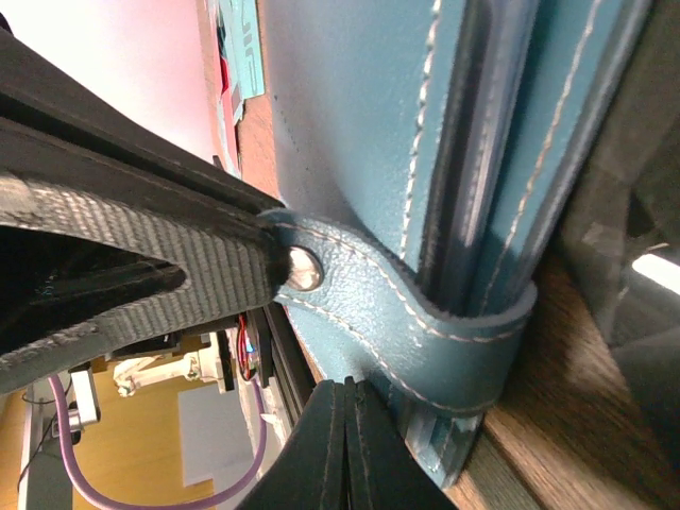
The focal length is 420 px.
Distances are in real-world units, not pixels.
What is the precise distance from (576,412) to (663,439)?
0.011 metres

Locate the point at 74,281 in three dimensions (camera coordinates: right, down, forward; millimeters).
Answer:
(-61, 6, 95)

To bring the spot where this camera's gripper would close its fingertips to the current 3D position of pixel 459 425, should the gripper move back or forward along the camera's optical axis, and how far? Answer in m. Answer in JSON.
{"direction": "back", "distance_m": 0.020}

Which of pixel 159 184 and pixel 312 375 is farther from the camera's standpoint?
pixel 312 375

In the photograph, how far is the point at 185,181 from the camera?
7.3 cm

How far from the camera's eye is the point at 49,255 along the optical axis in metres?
0.096

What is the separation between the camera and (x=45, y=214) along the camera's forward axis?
61 mm

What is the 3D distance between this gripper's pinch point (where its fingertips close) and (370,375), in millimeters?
14

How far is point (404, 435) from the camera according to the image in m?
0.080

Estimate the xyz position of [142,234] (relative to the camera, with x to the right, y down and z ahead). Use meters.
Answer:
(-0.031, -0.003, 0.065)

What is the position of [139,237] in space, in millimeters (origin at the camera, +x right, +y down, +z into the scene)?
(-31, -3, 65)

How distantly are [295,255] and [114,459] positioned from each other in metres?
4.426

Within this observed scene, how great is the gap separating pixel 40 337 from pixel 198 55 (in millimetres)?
585

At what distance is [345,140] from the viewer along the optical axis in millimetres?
73

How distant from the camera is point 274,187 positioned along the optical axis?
0.224 metres

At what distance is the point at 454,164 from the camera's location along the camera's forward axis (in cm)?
4.9

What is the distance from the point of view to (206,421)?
3997mm

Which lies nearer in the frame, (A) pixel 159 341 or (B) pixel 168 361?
(A) pixel 159 341

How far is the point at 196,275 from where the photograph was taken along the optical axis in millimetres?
70

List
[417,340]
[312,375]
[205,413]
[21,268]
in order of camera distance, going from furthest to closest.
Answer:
[205,413] → [312,375] → [21,268] → [417,340]

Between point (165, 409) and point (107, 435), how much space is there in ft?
1.702

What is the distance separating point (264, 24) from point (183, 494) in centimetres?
397.1

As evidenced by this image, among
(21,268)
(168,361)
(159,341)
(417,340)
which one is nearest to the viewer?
(417,340)

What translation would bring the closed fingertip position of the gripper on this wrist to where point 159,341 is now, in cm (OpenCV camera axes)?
(-15.8, 4.2, 26.7)

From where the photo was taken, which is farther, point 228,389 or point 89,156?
point 228,389

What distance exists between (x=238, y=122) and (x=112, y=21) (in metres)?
0.360

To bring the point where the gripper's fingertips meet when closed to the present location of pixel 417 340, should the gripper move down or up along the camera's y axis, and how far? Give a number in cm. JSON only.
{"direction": "up", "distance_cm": 2.3}
